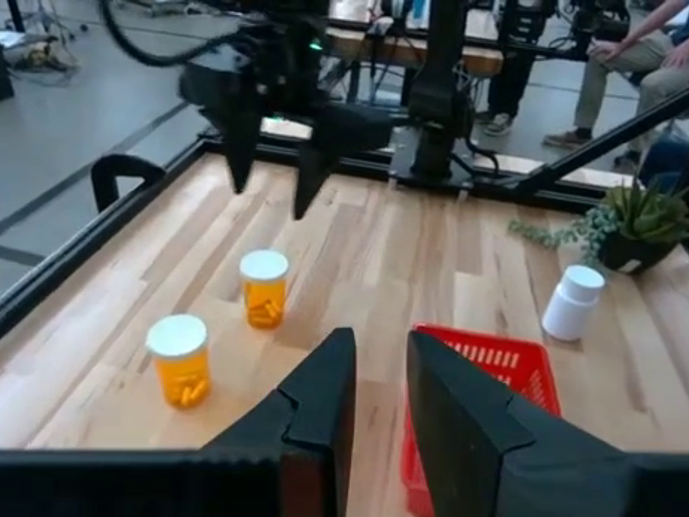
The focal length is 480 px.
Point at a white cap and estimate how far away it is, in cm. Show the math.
Location: (179, 332)
Edge pixels: (148, 336), (206, 336)
Apparent span = 206 - 148 = 58 px
True span ≈ 4.3 cm
Distance from the camera = focal length · true span / apparent span = 480 · 4.3 / 58 = 35.6 cm
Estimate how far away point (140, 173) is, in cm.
65.1
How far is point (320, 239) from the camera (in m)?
0.61
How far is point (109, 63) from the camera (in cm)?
383.6
